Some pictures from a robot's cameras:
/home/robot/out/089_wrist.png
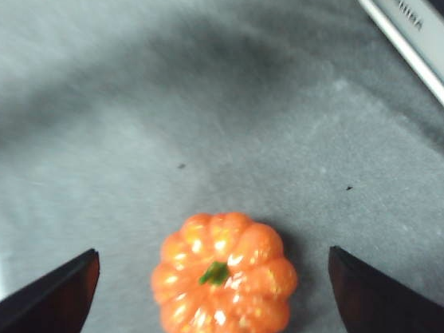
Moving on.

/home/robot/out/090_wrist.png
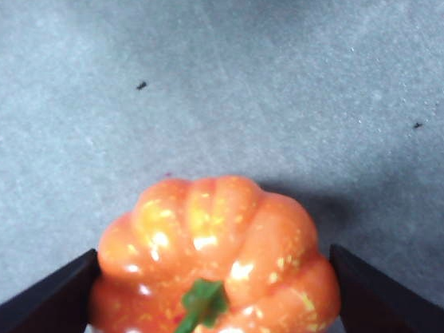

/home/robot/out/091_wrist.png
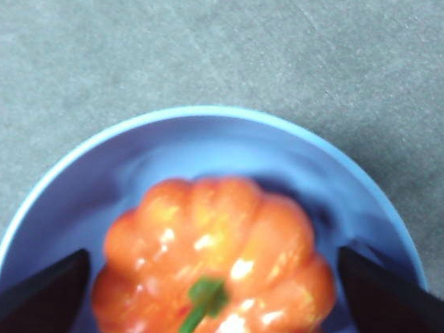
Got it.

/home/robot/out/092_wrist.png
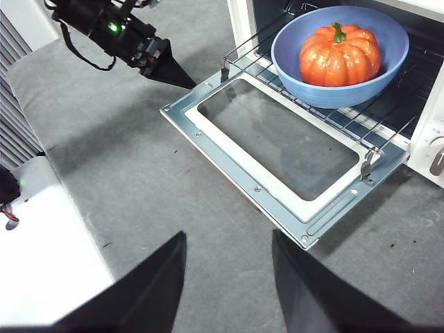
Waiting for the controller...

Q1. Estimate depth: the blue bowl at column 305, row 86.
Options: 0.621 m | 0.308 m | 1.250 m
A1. 0.308 m

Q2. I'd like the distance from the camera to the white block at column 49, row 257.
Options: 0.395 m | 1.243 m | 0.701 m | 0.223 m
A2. 0.395 m

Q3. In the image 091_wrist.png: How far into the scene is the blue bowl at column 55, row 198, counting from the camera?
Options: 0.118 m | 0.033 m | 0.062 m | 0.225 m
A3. 0.118 m

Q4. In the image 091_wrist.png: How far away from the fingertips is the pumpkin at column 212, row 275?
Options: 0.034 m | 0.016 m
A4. 0.016 m

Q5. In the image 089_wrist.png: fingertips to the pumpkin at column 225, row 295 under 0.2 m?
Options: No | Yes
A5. Yes

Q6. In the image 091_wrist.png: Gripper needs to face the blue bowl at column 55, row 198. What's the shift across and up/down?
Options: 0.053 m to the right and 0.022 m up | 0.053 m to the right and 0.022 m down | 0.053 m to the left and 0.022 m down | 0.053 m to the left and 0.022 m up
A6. 0.053 m to the left and 0.022 m up

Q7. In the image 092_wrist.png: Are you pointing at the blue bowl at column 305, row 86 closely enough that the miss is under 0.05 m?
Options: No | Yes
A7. No

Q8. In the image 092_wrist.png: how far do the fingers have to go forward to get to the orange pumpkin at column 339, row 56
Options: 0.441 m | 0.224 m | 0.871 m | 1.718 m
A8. 0.224 m

